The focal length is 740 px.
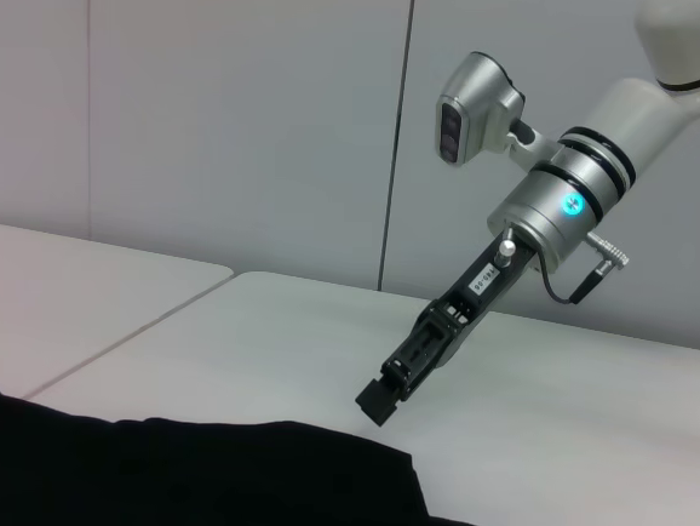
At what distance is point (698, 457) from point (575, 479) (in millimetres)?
112

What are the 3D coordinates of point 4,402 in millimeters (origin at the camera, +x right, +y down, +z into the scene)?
(-231, 94, 496)

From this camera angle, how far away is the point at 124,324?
0.678m

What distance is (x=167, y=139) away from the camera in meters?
0.896

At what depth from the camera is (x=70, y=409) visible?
51.8 centimetres

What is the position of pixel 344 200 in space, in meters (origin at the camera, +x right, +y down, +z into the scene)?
(-0.006, -0.074, 0.869)

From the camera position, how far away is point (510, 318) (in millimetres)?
802

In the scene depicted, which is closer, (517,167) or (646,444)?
(646,444)

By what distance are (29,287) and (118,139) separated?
0.244m

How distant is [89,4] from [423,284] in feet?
1.679

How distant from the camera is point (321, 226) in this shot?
883 millimetres

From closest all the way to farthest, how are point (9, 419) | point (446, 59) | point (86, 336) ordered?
point (9, 419)
point (86, 336)
point (446, 59)

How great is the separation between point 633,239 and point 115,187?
24.20 inches

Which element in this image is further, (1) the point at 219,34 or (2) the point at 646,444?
(1) the point at 219,34

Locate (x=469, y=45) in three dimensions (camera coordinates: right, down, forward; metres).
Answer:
(0.128, -0.233, 0.797)

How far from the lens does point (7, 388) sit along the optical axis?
538 millimetres

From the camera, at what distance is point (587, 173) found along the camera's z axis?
1.594 ft

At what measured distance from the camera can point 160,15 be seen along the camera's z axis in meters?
0.859

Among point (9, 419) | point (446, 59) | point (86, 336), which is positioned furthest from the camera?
point (446, 59)

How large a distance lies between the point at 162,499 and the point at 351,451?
0.406 feet

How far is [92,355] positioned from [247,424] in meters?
0.177

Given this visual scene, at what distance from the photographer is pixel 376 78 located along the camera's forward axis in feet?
2.715

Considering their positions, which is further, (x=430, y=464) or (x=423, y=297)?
(x=423, y=297)
